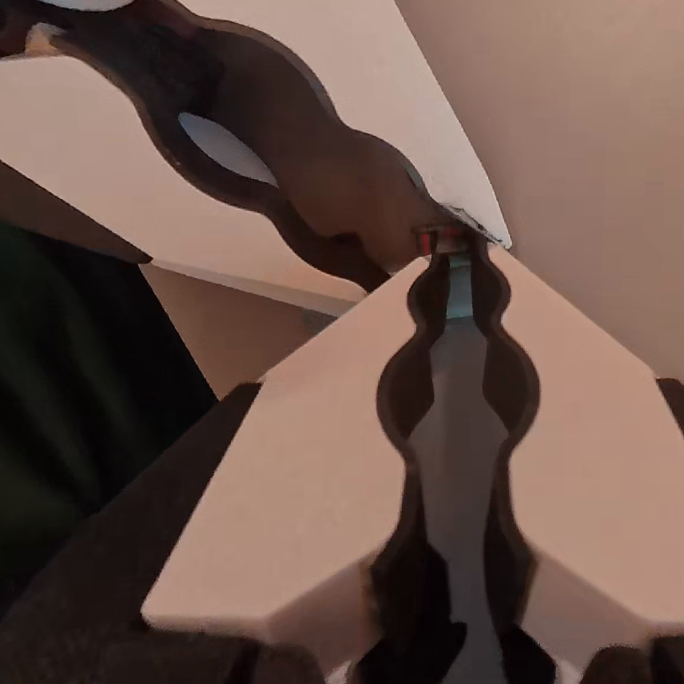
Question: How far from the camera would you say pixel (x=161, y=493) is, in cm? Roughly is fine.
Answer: Looks like 8cm.

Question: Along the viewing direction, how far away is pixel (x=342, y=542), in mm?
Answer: Maybe 73mm.

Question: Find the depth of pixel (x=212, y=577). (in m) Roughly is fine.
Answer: 0.07m.

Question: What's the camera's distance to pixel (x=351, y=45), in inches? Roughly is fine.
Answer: Depth: 5in.

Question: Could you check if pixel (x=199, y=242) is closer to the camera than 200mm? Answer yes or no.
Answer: Yes.

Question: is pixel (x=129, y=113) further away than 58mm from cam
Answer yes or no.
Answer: Yes.

